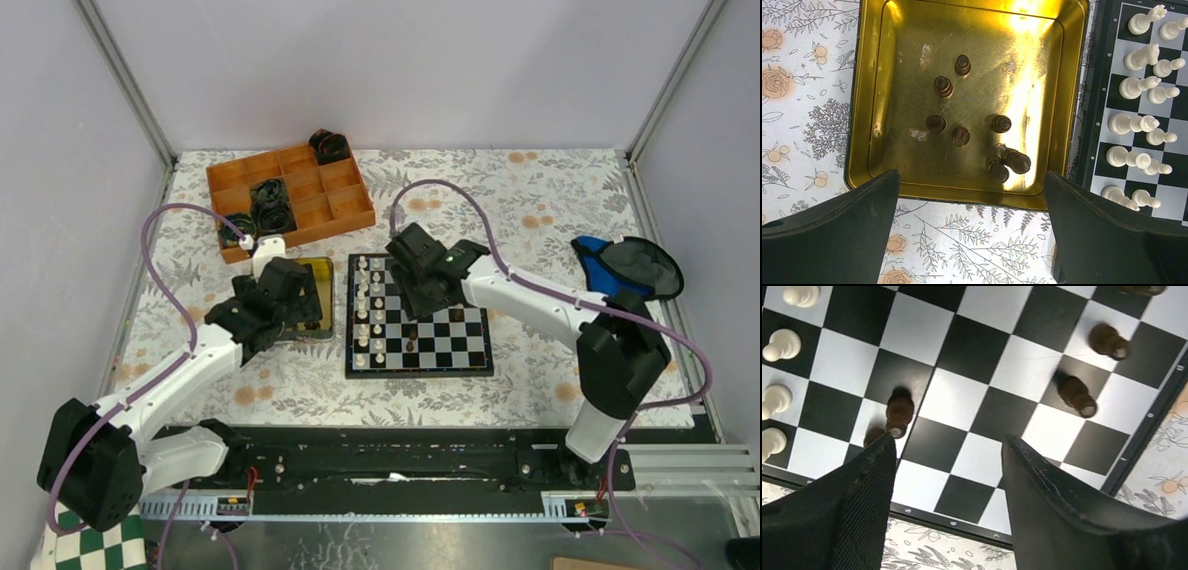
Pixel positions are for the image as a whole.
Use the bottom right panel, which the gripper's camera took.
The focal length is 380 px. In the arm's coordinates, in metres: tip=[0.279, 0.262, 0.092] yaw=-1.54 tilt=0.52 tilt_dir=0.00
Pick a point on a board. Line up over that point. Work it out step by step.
Board: pixel (989, 294)
Going straight down, the gripper lands at: (948, 384)
Offset right in the picture ≈ 0.022 m
Offset up in the picture ≈ 0.049 m
Picture right, in the arm's axes = (cos(yaw), sin(yaw)) = (cos(-1.54), sin(-1.54)) = (0.031, -1.000)
Picture up, in the arm's axes = (-sin(yaw), cos(yaw)) = (1.000, 0.031)
Move = offset right × picture right + offset up × picture up = 0.022 × (0.031, -1.000) + 0.049 × (1.000, 0.031) = (0.050, -0.020) m
Target = tip + move = (0.279, 0.262) + (0.050, -0.020) = (0.329, 0.242) m
Length of the move = √(0.050² + (-0.020)²) = 0.054 m
Lined up already (within 0.02 m)? 0.054 ≥ 0.02, so no
